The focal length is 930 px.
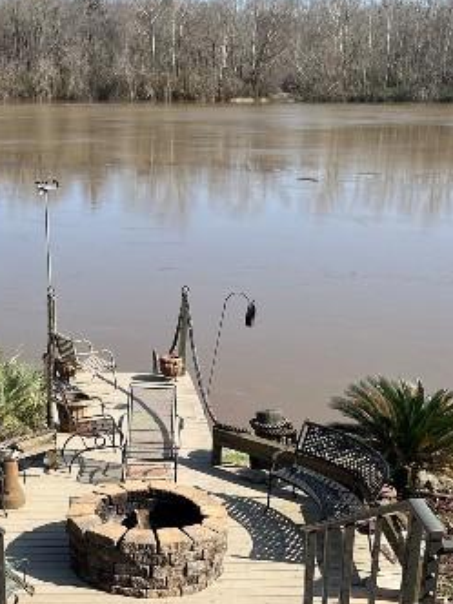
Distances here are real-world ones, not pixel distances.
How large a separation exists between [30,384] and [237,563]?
5.57 meters

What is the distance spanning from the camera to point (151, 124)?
187 ft

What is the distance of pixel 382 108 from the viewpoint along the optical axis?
73.3 m

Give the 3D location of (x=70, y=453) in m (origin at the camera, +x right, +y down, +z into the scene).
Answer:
(-1.73, 1.67, 10.06)

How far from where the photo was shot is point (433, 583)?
3.84 m

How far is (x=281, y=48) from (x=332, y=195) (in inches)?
1801

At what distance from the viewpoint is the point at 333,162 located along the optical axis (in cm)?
4309

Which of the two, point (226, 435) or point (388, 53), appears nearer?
point (226, 435)

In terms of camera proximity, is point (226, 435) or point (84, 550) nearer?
point (84, 550)

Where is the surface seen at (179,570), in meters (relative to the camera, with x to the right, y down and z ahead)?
(-0.36, 2.09, 7.06)

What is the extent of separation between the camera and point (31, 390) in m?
12.3

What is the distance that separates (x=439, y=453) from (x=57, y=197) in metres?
25.6

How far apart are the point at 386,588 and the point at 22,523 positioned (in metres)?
3.29

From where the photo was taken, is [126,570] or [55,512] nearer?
[126,570]

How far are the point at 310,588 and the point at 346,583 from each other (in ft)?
1.77

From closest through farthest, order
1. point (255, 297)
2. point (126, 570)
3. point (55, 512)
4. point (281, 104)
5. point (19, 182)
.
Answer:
1. point (126, 570)
2. point (55, 512)
3. point (255, 297)
4. point (19, 182)
5. point (281, 104)

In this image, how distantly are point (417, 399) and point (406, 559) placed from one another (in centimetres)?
644

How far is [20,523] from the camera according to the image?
8.29m

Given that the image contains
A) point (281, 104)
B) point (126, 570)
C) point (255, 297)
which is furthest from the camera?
point (281, 104)

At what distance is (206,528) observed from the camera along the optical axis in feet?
23.9

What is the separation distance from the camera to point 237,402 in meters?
15.9

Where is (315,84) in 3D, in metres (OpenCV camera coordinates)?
(7.15, -17.61, 80.15)

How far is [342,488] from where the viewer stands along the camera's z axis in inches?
345
